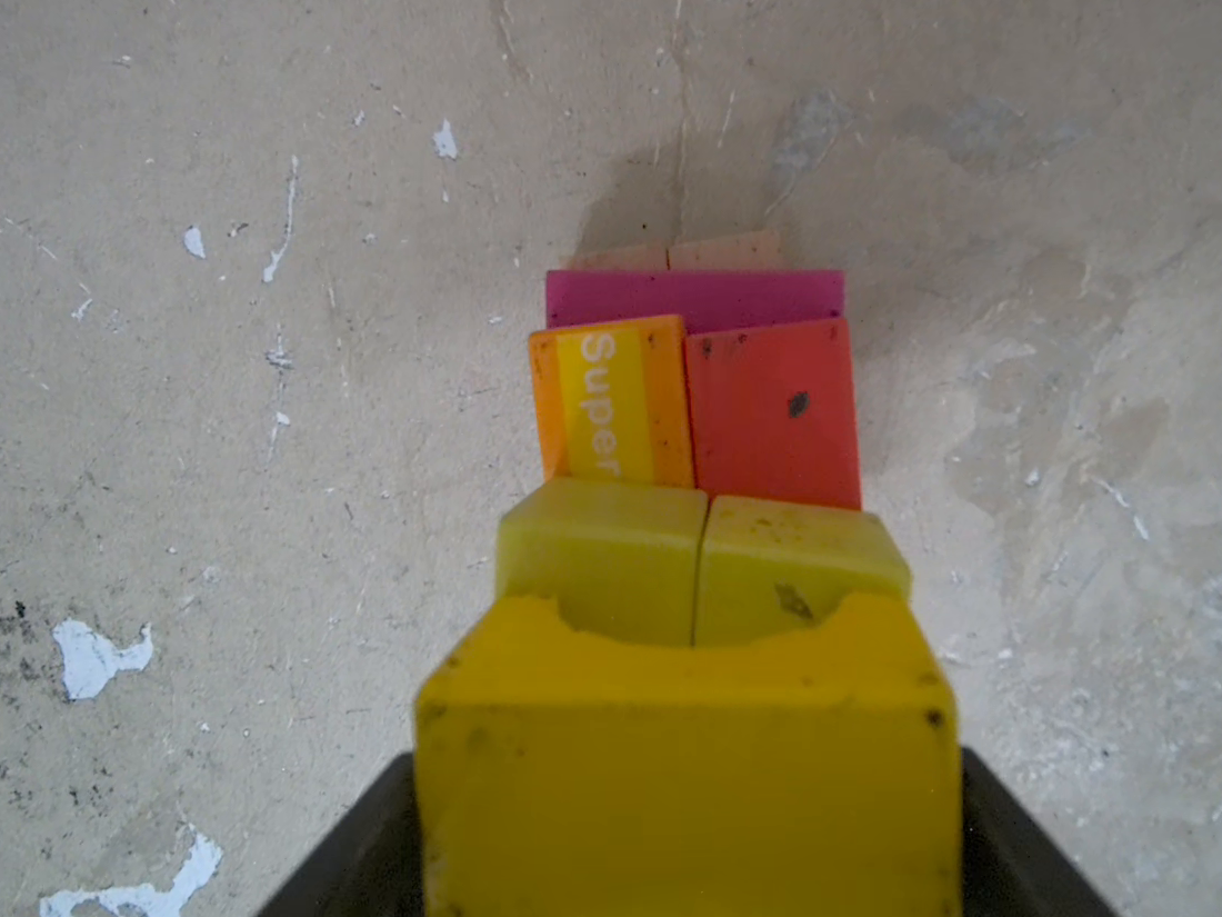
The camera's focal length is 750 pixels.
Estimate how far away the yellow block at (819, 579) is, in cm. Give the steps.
Real size ≈ 2.9 cm
Endpoints: (699, 569), (910, 587)
Size in the image = sqrt((910 - 699)^2 + (587 - 569)^2) = 212 px
Depth = focal length * real size / size in the image = 750 * 2.9 / 212 = 10.3 cm
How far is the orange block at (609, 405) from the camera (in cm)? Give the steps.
Real size ≈ 2.8 cm
Endpoints: (537, 411), (686, 400)
Size in the image = sqrt((686 - 537)^2 + (411 - 400)^2) = 149 px
Depth = focal length * real size / size in the image = 750 * 2.8 / 149 = 14.1 cm
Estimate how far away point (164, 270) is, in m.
0.195
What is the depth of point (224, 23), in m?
0.189
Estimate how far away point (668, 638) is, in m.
0.107
